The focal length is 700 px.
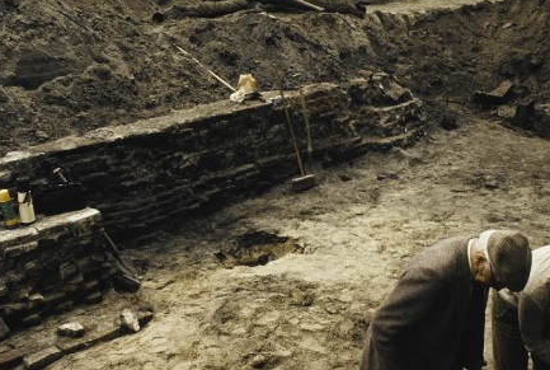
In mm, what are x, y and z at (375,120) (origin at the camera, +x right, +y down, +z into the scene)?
(1361, -879, 9354)

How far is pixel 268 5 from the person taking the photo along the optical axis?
37.6ft

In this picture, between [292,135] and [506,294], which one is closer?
[506,294]

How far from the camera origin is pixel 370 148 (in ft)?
30.0

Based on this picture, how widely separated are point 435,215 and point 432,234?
48cm

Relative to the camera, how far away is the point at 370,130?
9326mm

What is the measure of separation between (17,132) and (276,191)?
2.83m

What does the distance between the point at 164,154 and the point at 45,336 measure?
2.34m

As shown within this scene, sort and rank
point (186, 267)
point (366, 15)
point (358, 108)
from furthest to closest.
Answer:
point (366, 15), point (358, 108), point (186, 267)

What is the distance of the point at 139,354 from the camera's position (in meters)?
5.28

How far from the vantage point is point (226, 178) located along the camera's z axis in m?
7.85

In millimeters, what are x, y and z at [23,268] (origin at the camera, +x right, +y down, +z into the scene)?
(-1971, 656, 5710)

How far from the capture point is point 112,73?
27.6ft

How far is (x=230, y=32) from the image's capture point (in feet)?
32.4

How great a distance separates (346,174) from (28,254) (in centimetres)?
410

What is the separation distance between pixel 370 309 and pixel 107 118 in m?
3.90

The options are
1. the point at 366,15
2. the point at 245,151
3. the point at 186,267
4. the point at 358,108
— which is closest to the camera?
the point at 186,267

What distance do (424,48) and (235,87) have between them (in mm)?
3964

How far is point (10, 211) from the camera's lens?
19.1 feet

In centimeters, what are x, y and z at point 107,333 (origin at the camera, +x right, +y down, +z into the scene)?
(-129, 114, 556)

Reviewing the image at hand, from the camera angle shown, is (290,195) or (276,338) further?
(290,195)

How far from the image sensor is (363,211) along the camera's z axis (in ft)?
24.9

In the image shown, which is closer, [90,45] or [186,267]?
[186,267]
